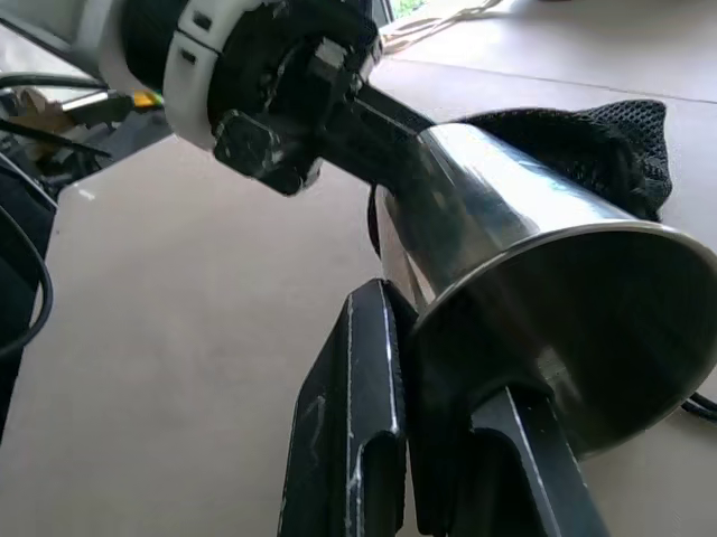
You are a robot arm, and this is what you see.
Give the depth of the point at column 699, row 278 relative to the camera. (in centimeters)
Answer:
7.6 centimeters
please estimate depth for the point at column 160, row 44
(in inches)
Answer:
4.7 inches
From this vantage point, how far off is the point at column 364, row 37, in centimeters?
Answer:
12.0 centimeters
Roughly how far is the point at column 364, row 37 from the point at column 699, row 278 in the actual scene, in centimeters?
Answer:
9.6 centimeters
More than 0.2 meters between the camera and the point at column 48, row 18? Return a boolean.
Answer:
false
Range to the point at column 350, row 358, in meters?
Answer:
0.064 meters
